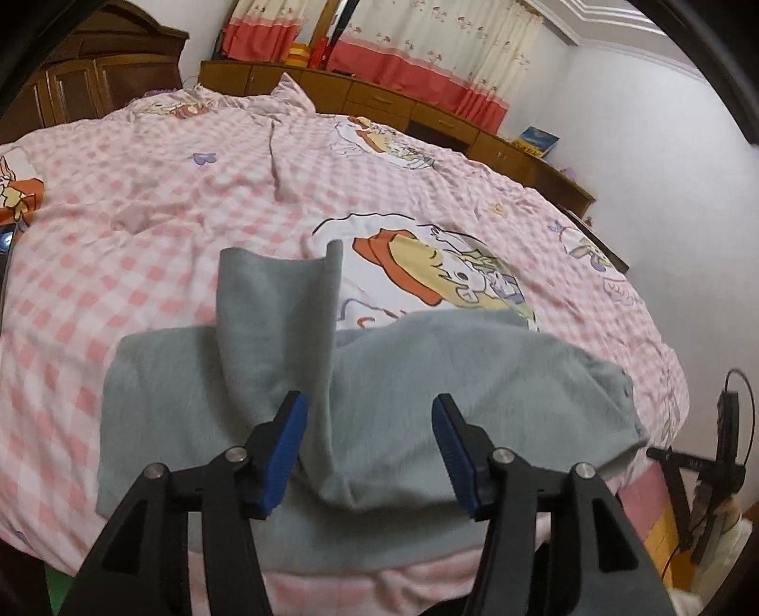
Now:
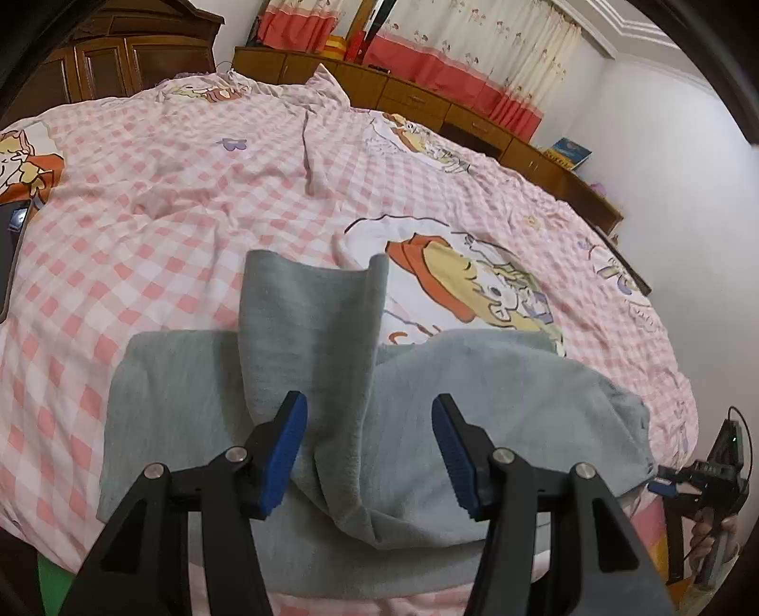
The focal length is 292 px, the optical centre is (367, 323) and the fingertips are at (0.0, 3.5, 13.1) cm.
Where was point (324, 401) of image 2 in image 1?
[296, 376]
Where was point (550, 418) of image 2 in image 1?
[524, 388]
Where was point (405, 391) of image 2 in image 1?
[374, 367]
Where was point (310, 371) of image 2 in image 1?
[282, 350]
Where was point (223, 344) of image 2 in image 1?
[204, 337]
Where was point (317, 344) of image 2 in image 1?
[287, 325]
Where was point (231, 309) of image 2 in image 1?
[209, 306]
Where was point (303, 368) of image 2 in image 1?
[276, 348]
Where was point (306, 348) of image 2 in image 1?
[277, 329]
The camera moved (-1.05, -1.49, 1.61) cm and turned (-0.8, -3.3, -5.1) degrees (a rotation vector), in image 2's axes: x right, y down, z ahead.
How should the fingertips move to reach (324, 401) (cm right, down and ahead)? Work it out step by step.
Same point in image 1: (296, 376)
Lens distortion: small
Without the rotation = (296, 376) rotated by (0.8, 3.3, 5.1) degrees = (310, 365)
Shift in y = 365 - 401 = -36 px
Pixels from centre = 365 - 323 = 42 px
Depth = (focal length × move down - pixels from centre × move ahead) / shift = (292 × (-1.49) - 42 × 1.61) / (-36) = (-435.08 - 67.62) / (-36) = -502.7 / (-36) = 14.0 cm
Right of the camera ≈ -2.2 cm
Down from the camera ≈ 3.9 cm
Offset = (right, down, depth) - fingertips = (-2.2, 3.9, 14.0) - (0.0, 3.5, 13.1) = (-2.2, 0.4, 0.9) cm
Between the fingers? maybe
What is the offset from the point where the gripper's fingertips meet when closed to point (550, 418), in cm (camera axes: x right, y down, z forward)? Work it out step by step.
Same point in image 1: (524, 388)
Lens distortion: too large to triangulate
Depth ≈ 22.4 cm
Right of the camera ≈ 17.1 cm
Down from the camera ≈ 8.9 cm
Offset = (right, down, depth) - fingertips = (17.1, 8.9, 22.4) - (0.0, 3.5, 13.1) = (17.1, 5.4, 9.3) cm
Between the fingers? no
